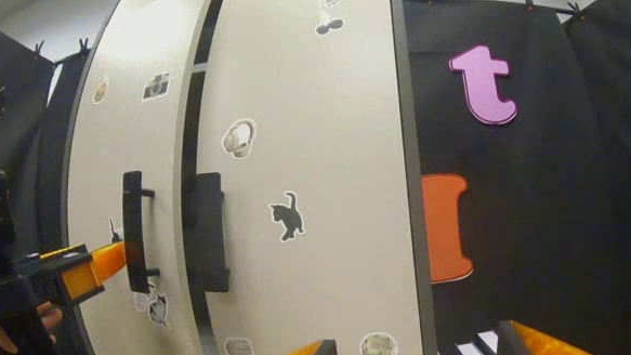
For the log: distance between point x=444, y=126 and the cabinet at x=251, y=202? Report lengths in inches.
=> approx. 25.7 inches
Distance of the cabinet at x=251, y=202 from camera < 7 inches? Yes or no?
=> no
What's the as-the-crow-flies distance from point x=405, y=221 to point x=432, y=157? Report lengths in inches.
=> approx. 21.5 inches
which is deeper point x=405, y=221 or point x=432, y=157
=> point x=432, y=157
Distance from camera: which is greater, point x=620, y=122 or point x=534, y=10?
=> point x=534, y=10
Based on this photo, what's the distance between point x=620, y=122 and point x=569, y=92? Report lengths in inches.
=> approx. 7.4 inches
Find the depth of point x=569, y=92. Report lengths in inches.
=> approx. 30.9 inches
distance from camera to point x=474, y=118? Report lengths in inches.
=> approx. 33.3 inches
